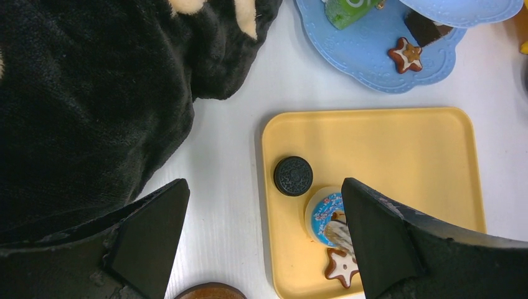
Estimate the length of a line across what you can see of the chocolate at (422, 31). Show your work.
Real size ≈ 5.0 cm
Edges: (404, 23), (439, 38)
Size in pixels = √((439 − 404)² + (38 − 23)²) = 38 px
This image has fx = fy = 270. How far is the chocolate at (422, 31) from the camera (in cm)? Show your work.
Distance = focal length × real size / size in pixels = 270 × 5.0 / 38 = 35.5 cm
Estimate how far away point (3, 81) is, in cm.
10.6
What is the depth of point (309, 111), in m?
0.324
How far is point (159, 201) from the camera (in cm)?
10.6
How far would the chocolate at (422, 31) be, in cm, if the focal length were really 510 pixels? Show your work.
Distance = focal length × real size / size in pixels = 510 × 5.0 / 38 = 67.1 cm
